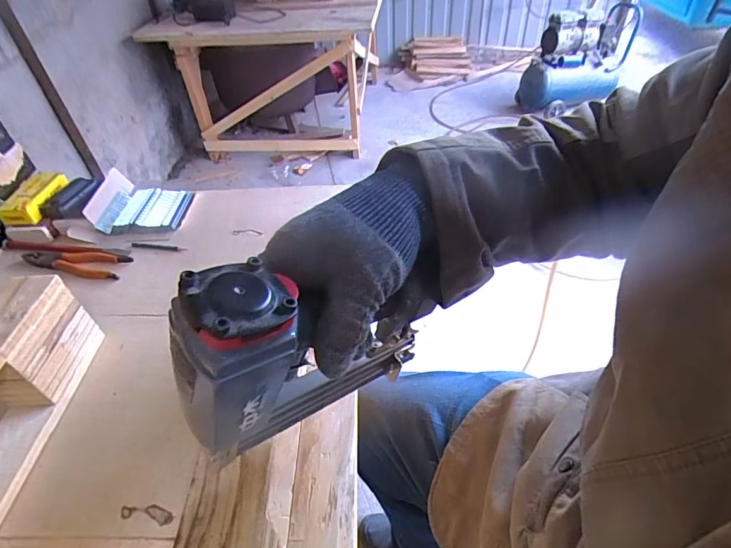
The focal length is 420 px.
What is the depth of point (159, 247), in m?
0.719
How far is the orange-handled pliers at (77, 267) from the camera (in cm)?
69.3
